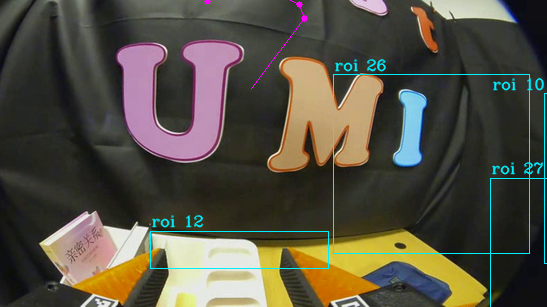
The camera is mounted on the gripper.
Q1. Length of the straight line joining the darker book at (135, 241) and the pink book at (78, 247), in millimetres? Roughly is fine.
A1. 113 millimeters

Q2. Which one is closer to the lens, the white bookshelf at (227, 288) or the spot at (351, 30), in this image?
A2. The white bookshelf at (227, 288)

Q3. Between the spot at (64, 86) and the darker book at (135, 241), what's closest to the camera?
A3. The darker book at (135, 241)

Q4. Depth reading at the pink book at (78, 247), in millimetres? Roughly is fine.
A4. 231 millimeters

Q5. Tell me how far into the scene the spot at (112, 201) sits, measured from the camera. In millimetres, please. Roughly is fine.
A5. 536 millimeters

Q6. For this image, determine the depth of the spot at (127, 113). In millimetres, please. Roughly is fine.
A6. 456 millimeters

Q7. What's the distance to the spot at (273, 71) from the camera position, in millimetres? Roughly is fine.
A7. 501 millimeters

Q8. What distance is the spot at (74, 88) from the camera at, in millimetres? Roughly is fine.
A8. 389 millimeters

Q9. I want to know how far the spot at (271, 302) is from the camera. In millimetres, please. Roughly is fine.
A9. 429 millimeters

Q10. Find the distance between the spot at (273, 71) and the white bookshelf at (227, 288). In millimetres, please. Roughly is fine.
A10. 528 millimeters

